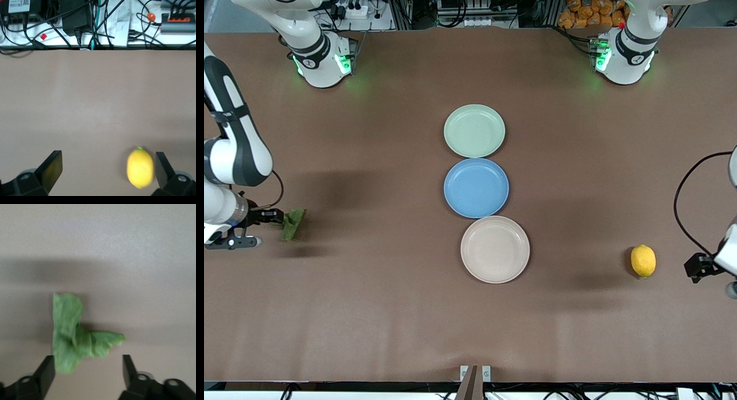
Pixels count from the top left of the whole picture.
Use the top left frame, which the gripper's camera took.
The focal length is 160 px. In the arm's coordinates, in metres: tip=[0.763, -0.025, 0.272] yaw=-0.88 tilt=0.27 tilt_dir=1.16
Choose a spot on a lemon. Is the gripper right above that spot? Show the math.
Lemon: at (140, 168)
Where the gripper would land: (128, 138)
Error right in the picture ≈ 0.032 m
Error up in the picture ≈ -0.065 m
Picture right, in the arm's axes = (cos(yaw), sin(yaw)) = (cos(-0.88), sin(-0.88)) = (0.637, -0.771)
Picture up, in the arm's axes = (-sin(yaw), cos(yaw)) = (0.771, 0.637)
Move = error right * picture right + error up * picture up = 0.032 * (0.637, -0.771) + (-0.065) * (0.771, 0.637) = (-0.030, -0.066) m
Goal = tip + move = (0.763, -0.025) + (-0.030, -0.066) = (0.733, -0.091) m
Distance to move = sqrt((-0.030)^2 + (-0.066)^2) = 0.072 m
Lined up (within 0.02 m)? 0.072 >= 0.02, so no
